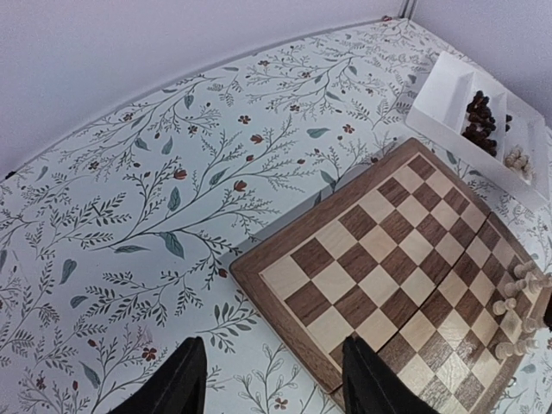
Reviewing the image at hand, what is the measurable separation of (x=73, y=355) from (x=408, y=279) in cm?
34.0

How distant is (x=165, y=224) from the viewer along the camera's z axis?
301 mm

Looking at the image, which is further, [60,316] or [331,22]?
[331,22]

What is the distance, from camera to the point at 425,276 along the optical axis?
0.256m

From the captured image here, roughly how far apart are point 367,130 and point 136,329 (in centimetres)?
37.1

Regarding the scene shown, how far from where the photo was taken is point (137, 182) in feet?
1.072

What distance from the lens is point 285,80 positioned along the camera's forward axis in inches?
17.12

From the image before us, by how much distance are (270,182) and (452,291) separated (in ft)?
0.757

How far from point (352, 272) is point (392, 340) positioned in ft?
0.239

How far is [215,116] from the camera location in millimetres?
387

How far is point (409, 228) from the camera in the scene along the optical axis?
283 mm

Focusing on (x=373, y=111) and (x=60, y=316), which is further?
(x=373, y=111)

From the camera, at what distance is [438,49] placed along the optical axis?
1.824 feet

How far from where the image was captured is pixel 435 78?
473mm

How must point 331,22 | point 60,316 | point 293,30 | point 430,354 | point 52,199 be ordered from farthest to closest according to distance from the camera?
1. point 331,22
2. point 293,30
3. point 52,199
4. point 60,316
5. point 430,354

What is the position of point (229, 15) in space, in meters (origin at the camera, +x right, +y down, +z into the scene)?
(-0.071, -0.307, 0.413)

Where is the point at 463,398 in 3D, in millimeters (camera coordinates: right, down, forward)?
(178, 183, 193)
